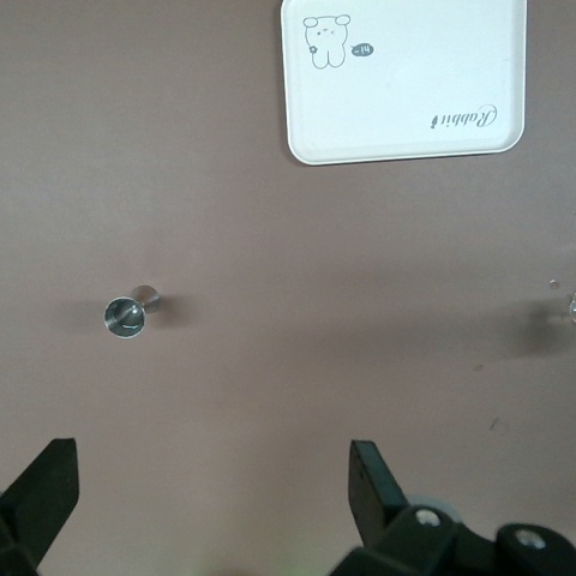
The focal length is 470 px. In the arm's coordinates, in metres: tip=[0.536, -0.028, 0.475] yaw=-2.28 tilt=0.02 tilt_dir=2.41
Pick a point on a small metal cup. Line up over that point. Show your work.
Small metal cup: at (125, 312)
Where the gripper would land: (235, 300)
Offset right in the picture ≈ -0.126 m
Offset up in the picture ≈ 0.001 m
Picture right, in the arm's axes = (cos(yaw), sin(yaw)) = (cos(-2.28), sin(-2.28)) = (-0.651, -0.759)
Picture up, in the arm's axes = (-sin(yaw), cos(yaw)) = (0.759, -0.651)
Move = offset right × picture right + offset up × picture up = -0.126 × (-0.651, -0.759) + 0.001 × (0.759, -0.651) = (0.083, 0.095) m
New position = tip + move = (0.536, -0.028) + (0.083, 0.095) = (0.619, 0.067) m
Distance to move = √(0.083² + 0.095²) = 0.126 m
Lined up before the move (within 0.02 m)? 0.126 ≥ 0.02, so no
